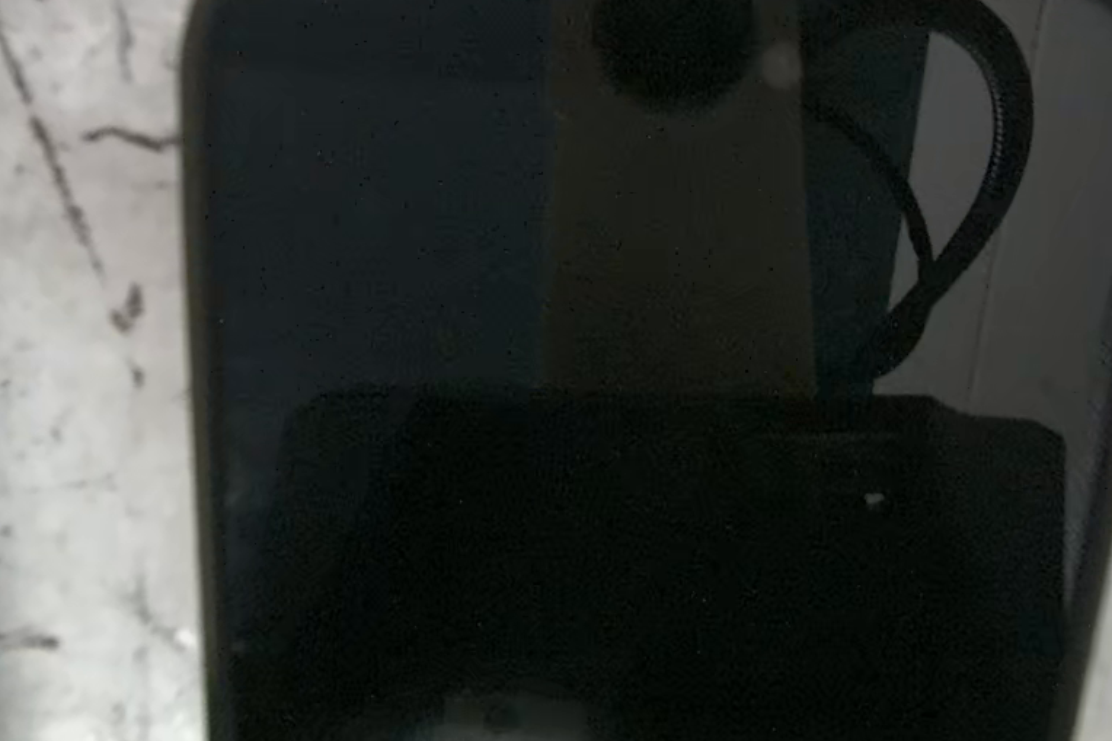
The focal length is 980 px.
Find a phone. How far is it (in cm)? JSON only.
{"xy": [683, 224], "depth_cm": 7.8}
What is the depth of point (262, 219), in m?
0.08
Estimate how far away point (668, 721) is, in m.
0.09
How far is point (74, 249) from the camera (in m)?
0.09
